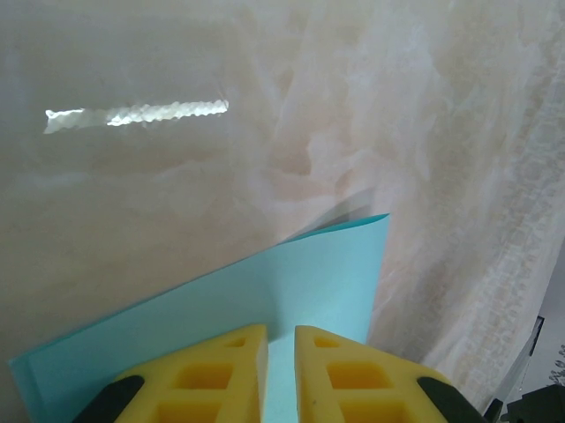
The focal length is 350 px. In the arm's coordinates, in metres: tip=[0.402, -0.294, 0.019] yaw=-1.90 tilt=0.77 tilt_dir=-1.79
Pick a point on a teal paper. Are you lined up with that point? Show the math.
Teal paper: at (314, 279)
Where the gripper would land, going straight down: (273, 336)
Gap right in the image ≈ 0.015 m
Gap up in the image ≈ 0.012 m
Image right, in the arm's axes = (cos(yaw), sin(yaw)) = (cos(-1.90), sin(-1.90)) = (-0.323, -0.946)
Image up, in the arm's axes = (-sin(yaw), cos(yaw)) = (0.946, -0.323)
Move = gap right × image right + gap up × image up = 0.015 × (-0.323, -0.946) + 0.012 × (0.946, -0.323) = (0.007, -0.018) m
Target = tip + move = (0.402, -0.294) + (0.007, -0.018) = (0.409, -0.312) m
Length of the move = √(0.007² + (-0.018)²) = 0.019 m
Lined up (within 0.02 m)? 0.019 < 0.02, so yes
